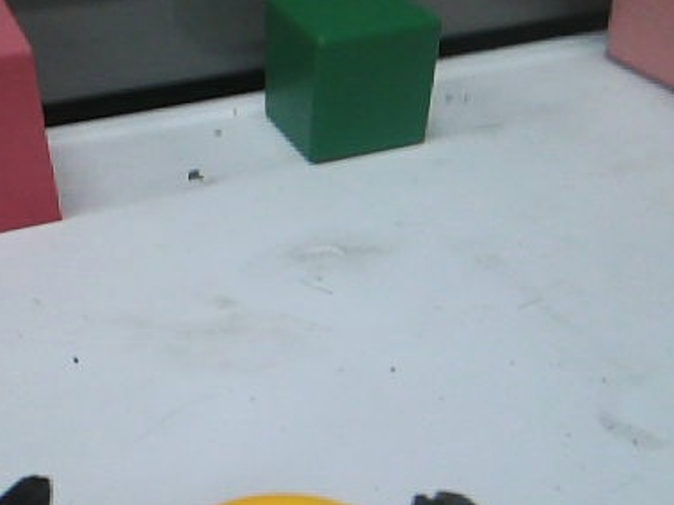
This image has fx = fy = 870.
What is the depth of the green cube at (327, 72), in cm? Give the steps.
Actual size ~ 6.3 cm
Edge pixels: (267, 72), (433, 72)
Size in the image = 433 - 267 = 166 px
Depth = focal length * actual size / size in the image = 870 * 6.3 / 166 = 33.0 cm
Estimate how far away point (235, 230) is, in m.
0.29
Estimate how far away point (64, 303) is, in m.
0.26
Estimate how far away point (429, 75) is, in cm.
32.1
